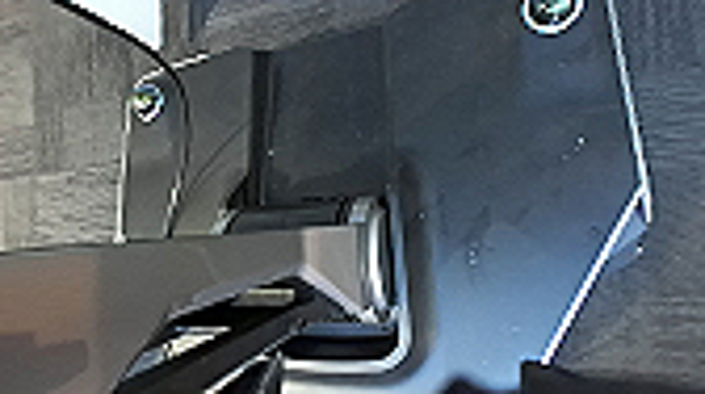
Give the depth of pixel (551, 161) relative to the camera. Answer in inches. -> Approx. 14 in
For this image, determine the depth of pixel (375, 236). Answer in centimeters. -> Approx. 33 cm
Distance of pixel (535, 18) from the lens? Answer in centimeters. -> Approx. 38 cm
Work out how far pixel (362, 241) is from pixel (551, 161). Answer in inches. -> Approx. 8 in
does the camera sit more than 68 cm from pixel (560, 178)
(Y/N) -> N
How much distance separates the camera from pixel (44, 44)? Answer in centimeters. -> Approx. 104 cm
